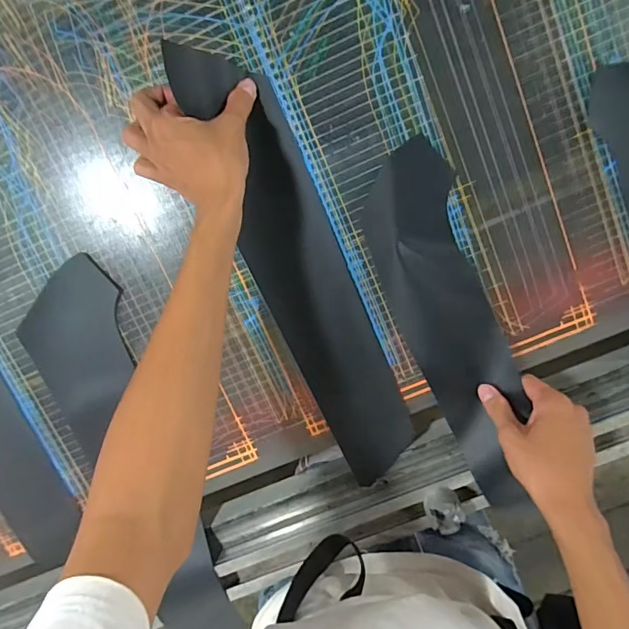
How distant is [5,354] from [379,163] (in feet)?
1.45

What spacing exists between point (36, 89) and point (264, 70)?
22.7cm

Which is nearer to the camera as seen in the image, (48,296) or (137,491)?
(137,491)

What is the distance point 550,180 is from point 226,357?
14.94 inches

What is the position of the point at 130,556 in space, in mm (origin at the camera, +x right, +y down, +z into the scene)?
(-104, 137, 257)

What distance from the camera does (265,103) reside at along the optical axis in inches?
17.40

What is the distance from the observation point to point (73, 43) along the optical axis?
44.0 centimetres

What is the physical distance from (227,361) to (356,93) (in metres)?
0.30

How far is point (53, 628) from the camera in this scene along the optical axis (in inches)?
8.36

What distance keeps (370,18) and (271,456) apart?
0.46 meters

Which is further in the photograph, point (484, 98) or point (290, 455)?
point (290, 455)

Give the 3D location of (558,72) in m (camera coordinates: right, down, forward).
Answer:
(0.232, -0.230, 0.432)

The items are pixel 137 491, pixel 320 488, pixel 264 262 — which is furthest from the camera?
pixel 320 488

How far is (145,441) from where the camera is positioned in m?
0.30

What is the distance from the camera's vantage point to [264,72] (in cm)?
43.7

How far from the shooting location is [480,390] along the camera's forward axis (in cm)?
47.9

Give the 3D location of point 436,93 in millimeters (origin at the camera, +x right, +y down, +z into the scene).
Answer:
(118, -214, 438)

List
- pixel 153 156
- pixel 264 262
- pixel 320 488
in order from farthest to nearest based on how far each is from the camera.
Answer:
pixel 320 488 → pixel 264 262 → pixel 153 156

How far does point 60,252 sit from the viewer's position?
1.560ft

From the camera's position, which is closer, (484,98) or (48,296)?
(484,98)

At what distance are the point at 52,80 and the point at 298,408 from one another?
1.365 feet

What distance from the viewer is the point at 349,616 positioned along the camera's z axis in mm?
332

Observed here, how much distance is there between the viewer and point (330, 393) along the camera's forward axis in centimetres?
49.3
